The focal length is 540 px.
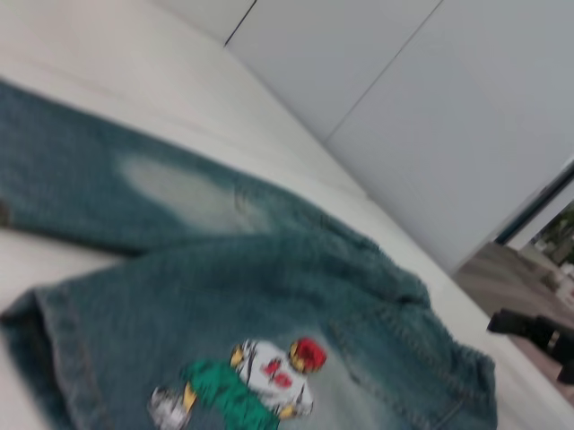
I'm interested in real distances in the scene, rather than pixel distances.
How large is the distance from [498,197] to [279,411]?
0.768 meters

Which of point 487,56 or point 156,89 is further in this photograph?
point 487,56

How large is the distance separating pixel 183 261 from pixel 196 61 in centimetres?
71.2

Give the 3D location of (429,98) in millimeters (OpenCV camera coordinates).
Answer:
(286, -230, 1061)

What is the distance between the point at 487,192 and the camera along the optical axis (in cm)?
98.2

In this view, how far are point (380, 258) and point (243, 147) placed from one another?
0.238 meters

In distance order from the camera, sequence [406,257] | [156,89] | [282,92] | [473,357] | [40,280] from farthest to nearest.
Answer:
[282,92] → [406,257] → [156,89] → [473,357] → [40,280]

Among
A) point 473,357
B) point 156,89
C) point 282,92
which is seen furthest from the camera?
point 282,92

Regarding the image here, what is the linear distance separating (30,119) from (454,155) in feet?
2.610

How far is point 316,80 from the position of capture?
3.964 ft

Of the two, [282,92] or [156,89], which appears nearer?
[156,89]

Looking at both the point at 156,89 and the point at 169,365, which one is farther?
the point at 156,89

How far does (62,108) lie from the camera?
45.6 cm

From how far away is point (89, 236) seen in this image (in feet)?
1.052

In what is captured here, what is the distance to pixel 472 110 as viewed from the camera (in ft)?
3.324

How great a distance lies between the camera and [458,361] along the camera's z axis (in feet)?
1.879

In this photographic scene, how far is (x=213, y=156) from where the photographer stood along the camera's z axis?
631 millimetres

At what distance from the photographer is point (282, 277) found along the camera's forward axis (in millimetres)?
428

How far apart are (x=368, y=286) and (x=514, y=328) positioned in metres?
0.158

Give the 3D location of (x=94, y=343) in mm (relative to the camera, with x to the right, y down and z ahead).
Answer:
(-90, 61, 266)

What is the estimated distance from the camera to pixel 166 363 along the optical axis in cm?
29.2

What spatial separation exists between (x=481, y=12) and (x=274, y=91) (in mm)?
461

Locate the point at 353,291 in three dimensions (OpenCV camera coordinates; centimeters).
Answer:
(7.1, 7.2, 53.1)
